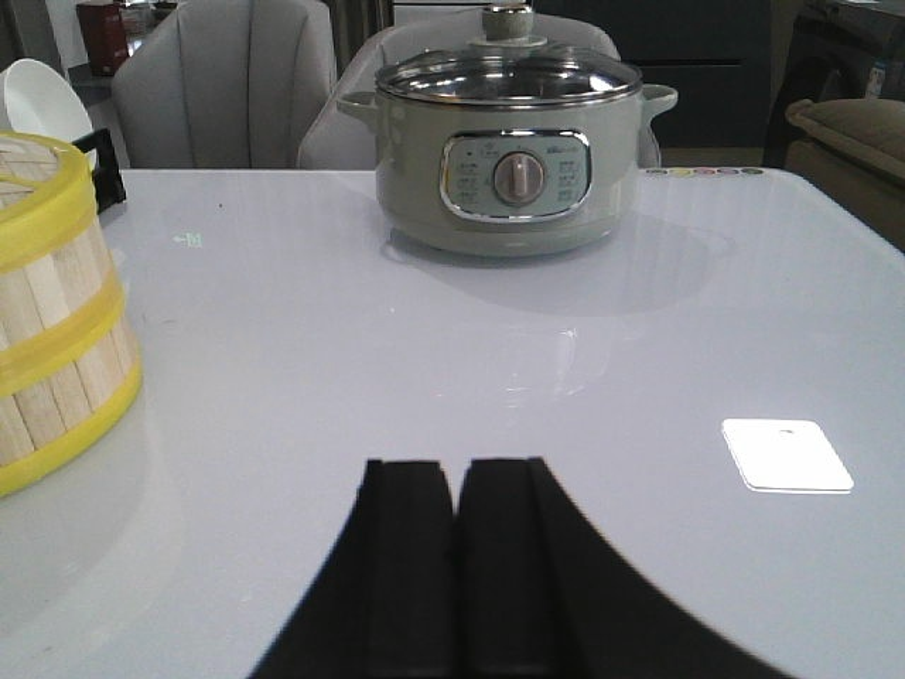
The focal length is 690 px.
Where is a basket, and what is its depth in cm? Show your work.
Pixel: (71, 364)
Opposite edges: (70, 146), (70, 459)
Size in the image = 459 - 146 = 313 px
Actual size ≈ 17.9 cm
Distance = focal length × actual size / size in the image = 690 × 17.9 / 313 = 39.5 cm
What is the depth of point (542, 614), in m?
0.085
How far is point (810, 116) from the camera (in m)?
1.587
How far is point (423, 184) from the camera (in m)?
0.577
